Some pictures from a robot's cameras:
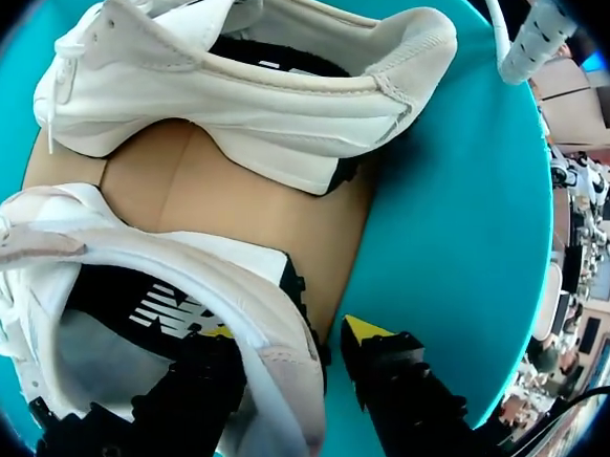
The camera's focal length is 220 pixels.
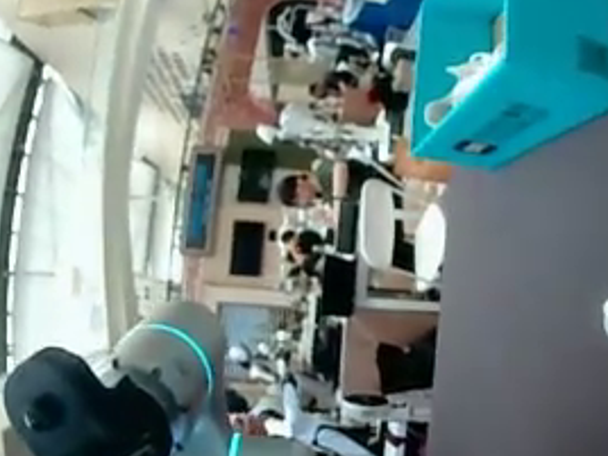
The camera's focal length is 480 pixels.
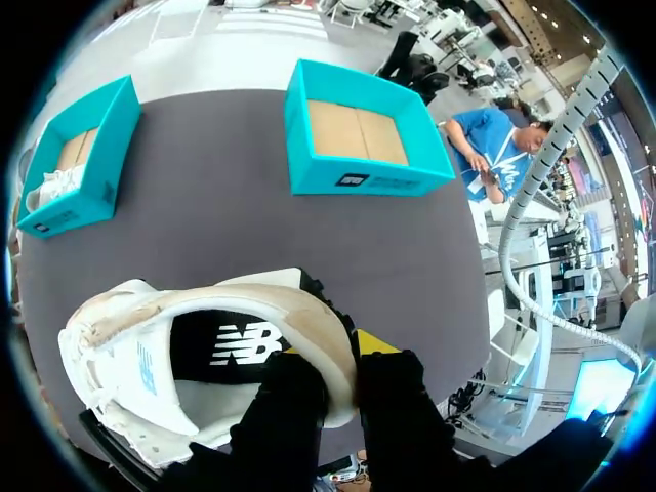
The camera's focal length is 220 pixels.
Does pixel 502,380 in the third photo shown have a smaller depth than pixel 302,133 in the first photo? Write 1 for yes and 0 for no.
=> 0
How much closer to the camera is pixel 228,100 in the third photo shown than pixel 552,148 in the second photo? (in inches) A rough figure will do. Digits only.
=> 6
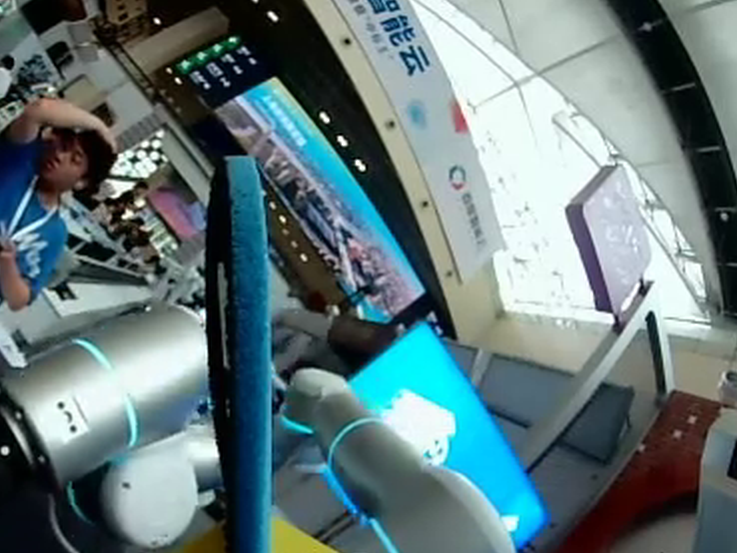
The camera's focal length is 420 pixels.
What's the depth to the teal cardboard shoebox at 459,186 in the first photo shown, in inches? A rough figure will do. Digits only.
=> 3
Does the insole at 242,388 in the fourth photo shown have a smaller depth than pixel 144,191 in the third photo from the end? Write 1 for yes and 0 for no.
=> 1
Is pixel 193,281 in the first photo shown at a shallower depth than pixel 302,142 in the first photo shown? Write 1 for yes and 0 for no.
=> 1
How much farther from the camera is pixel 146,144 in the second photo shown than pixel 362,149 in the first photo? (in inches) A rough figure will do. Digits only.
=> 286
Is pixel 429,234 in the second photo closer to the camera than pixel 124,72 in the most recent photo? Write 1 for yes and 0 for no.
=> 1
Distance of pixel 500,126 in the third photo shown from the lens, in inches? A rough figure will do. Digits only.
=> 30
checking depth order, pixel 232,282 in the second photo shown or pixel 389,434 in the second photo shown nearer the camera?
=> pixel 389,434 in the second photo shown
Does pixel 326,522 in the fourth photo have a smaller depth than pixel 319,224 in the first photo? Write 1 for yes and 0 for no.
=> 0
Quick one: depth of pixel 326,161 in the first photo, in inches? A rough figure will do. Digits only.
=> 5
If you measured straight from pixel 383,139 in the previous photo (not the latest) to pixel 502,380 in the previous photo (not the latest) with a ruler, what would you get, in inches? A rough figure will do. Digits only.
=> 140
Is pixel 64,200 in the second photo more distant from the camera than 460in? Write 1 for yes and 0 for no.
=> 0
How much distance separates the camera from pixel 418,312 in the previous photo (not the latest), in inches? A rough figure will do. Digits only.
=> 20
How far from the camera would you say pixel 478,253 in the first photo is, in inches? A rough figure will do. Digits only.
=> 3
